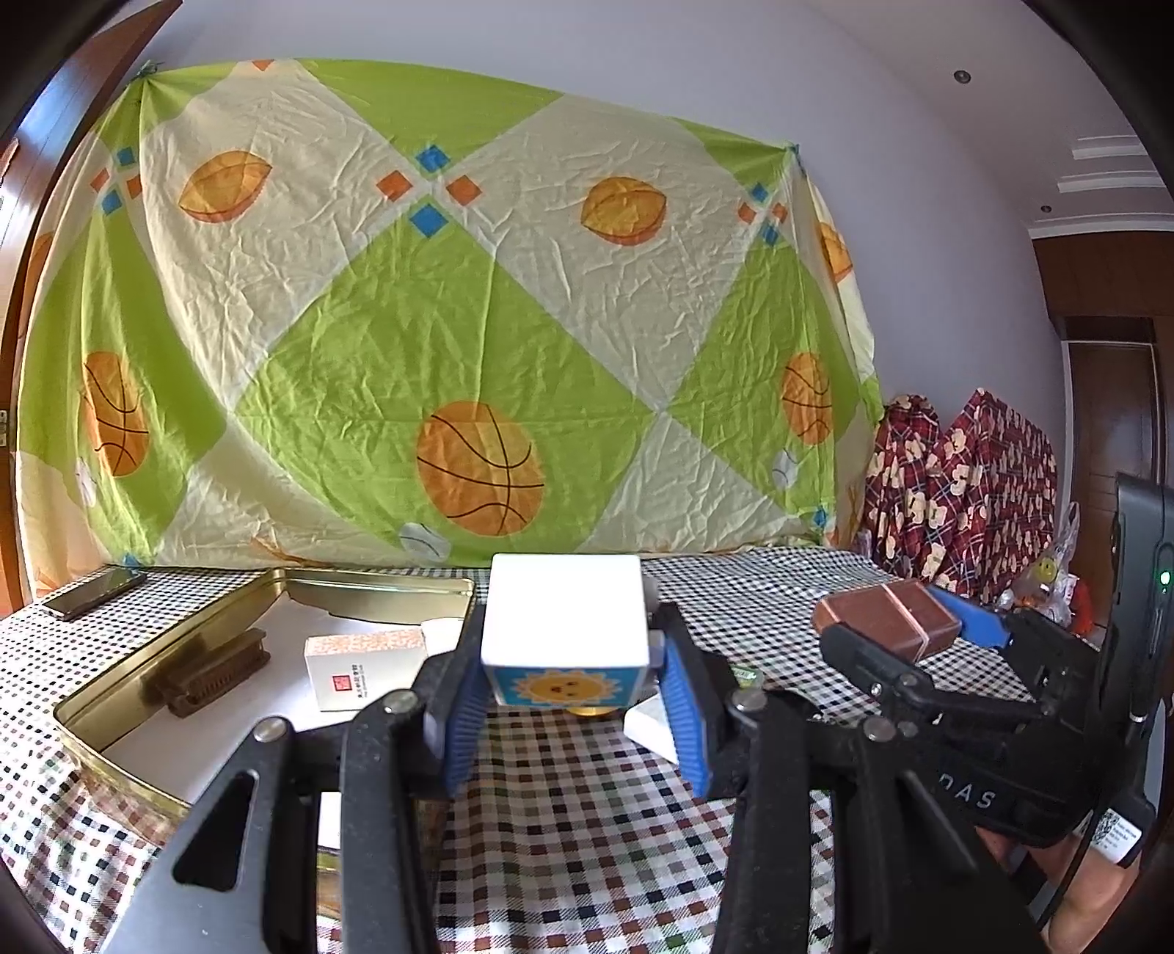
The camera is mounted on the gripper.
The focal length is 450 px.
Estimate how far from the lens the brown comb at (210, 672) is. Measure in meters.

About 0.199 m.

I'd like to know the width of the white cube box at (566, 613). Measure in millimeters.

About 38 mm.

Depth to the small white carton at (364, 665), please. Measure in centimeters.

About 23.3 cm.

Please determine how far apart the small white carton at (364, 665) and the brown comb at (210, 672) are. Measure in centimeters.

About 11.2 cm.

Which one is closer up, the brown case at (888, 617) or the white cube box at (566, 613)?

The white cube box.

